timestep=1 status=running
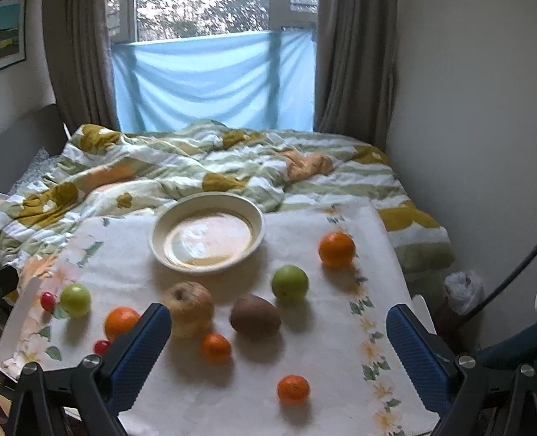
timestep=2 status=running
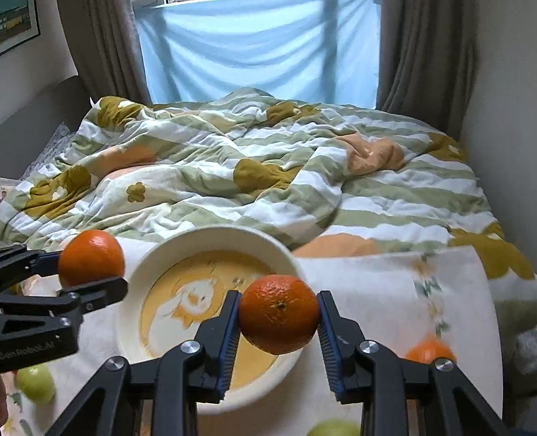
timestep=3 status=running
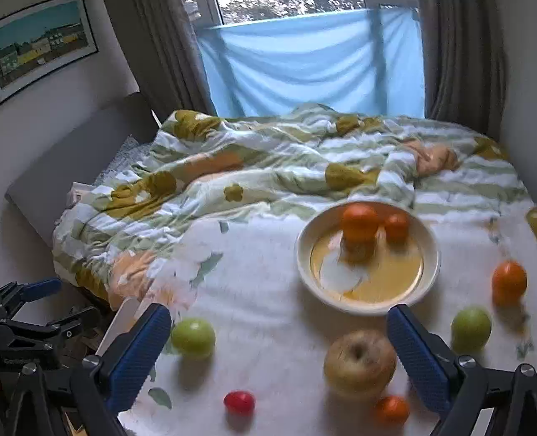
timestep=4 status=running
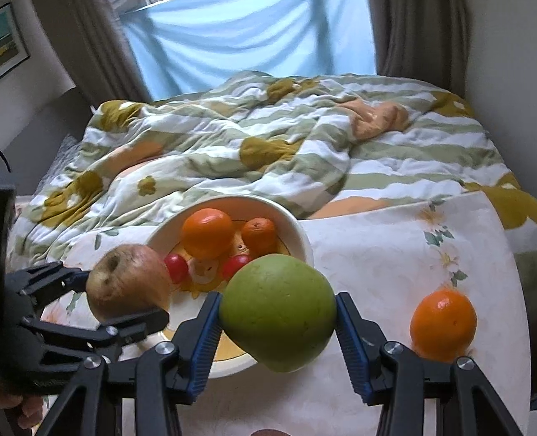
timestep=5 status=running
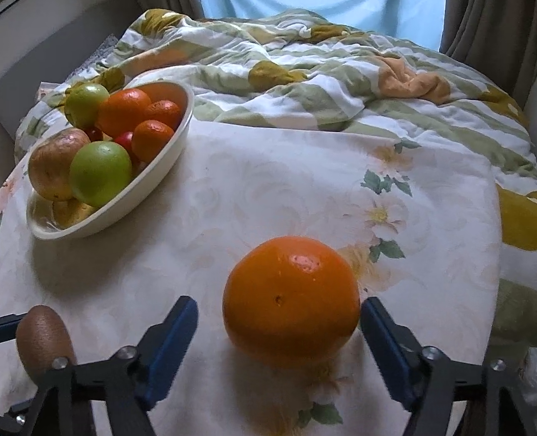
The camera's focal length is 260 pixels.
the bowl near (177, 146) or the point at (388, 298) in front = The point at (388, 298)
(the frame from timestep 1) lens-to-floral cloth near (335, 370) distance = 26.2 centimetres
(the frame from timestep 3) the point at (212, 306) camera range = 34.2 centimetres
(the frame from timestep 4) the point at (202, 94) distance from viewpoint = 115.7 centimetres
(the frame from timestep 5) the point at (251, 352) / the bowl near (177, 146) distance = 14.6 centimetres
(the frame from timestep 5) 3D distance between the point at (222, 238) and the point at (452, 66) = 99.3 centimetres
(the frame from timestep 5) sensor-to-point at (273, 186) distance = 17.5 centimetres
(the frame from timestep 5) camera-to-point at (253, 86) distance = 57.1 centimetres
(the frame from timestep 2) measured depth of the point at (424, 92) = 96.9 centimetres
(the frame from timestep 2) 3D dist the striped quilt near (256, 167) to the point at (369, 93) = 97.4 centimetres
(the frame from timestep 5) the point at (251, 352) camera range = 9.4 centimetres
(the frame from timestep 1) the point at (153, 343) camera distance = 8.9 centimetres
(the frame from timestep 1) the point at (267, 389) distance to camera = 24.7 centimetres
